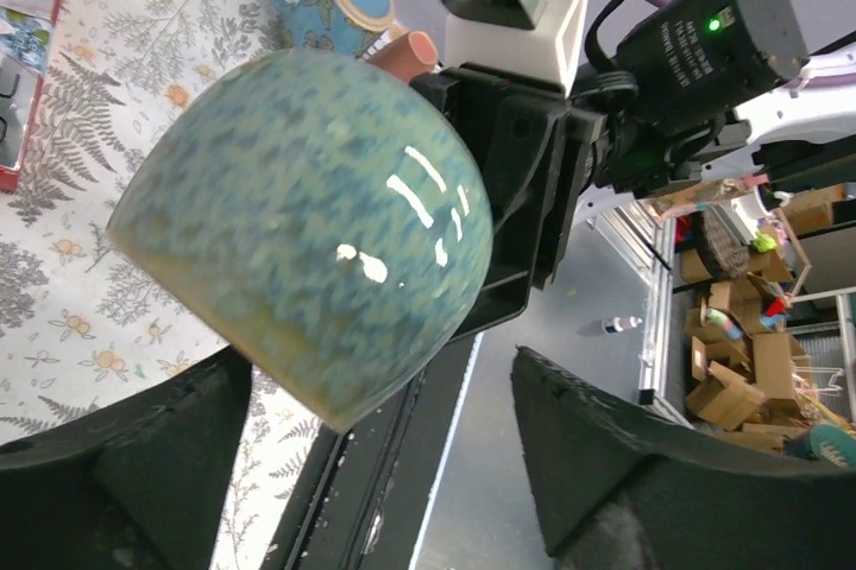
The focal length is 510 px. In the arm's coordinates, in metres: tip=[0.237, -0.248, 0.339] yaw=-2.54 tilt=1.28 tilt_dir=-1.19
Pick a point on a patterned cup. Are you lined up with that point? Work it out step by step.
Patterned cup: pixel (303, 214)
Spot straight below the gripper: (377, 354)
Offset right in the image ≈ -0.038 m
Offset up in the image ≈ 0.024 m
Image right, in the arm's axes = (cos(yaw), sin(yaw)) = (cos(-2.54), sin(-2.54)) = (-0.824, -0.566)
Image up, in the arm's axes = (-sin(yaw), cos(yaw)) = (0.566, -0.824)
Move = offset right * image right + offset up * image up = -0.038 * (-0.824, -0.566) + 0.024 * (0.566, -0.824) = (0.045, 0.002) m
Goal = tip + move = (0.237, -0.248) + (0.045, 0.002) = (0.282, -0.246) m
Distance to move = sqrt(0.045^2 + 0.002^2) = 0.045 m
Lined up (within 0.02 m)? 0.045 >= 0.02, so no
